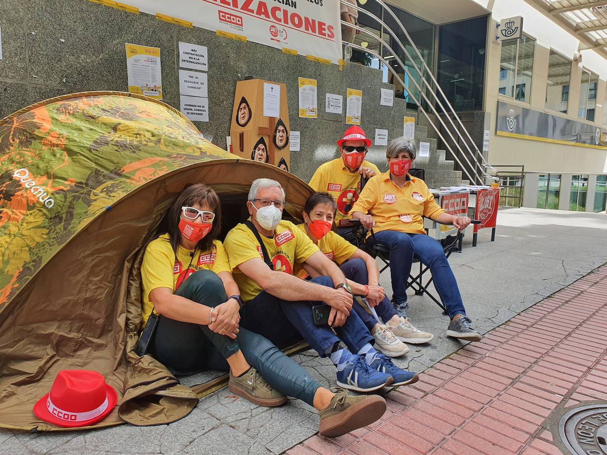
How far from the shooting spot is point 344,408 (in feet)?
6.48

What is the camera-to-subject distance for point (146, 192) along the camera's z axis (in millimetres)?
2436

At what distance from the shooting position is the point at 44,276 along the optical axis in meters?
2.21

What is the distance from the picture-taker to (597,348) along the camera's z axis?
317 cm

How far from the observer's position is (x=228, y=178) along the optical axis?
2725 mm

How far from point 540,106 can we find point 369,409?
1591 centimetres

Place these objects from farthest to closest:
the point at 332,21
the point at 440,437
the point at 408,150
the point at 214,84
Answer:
the point at 332,21 → the point at 214,84 → the point at 408,150 → the point at 440,437

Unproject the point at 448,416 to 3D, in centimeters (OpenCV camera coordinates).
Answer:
(73, 96, 225)

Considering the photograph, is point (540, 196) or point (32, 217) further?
point (540, 196)

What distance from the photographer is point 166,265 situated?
2.34 m

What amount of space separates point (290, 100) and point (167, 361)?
13.0 ft

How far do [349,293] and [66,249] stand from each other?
4.95 feet

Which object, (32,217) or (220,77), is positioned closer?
(32,217)

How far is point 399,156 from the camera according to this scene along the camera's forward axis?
12.2ft

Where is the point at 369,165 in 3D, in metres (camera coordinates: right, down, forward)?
(0.62, -0.58, 4.16)

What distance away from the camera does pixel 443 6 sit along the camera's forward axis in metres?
11.6

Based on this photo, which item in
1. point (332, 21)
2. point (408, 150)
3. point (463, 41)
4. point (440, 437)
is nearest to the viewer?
point (440, 437)

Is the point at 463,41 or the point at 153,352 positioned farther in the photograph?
the point at 463,41

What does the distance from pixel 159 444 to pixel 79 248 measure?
106 centimetres

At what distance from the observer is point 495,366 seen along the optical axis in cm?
285

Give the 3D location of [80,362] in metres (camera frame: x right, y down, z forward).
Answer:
(-1.15, 0.70, 2.29)

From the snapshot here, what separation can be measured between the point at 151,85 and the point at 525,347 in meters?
3.82

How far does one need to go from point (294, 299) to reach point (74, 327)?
1151 millimetres
